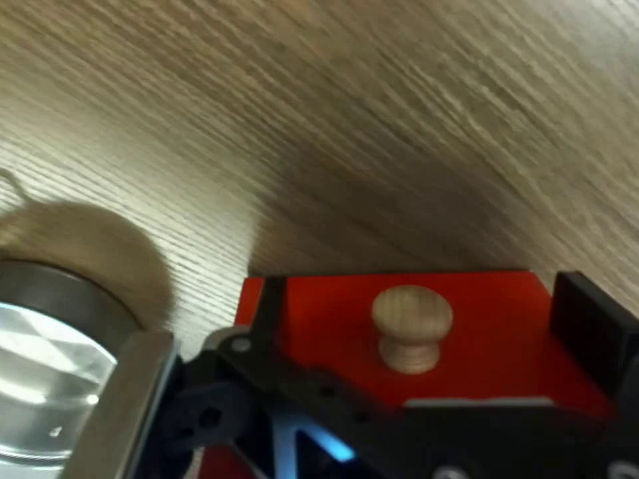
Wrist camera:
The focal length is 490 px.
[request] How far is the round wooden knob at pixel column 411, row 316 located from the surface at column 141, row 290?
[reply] 12.1 centimetres
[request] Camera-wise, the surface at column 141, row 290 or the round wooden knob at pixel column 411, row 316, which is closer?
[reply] the round wooden knob at pixel column 411, row 316
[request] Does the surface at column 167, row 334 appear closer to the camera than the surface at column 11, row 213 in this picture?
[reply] yes
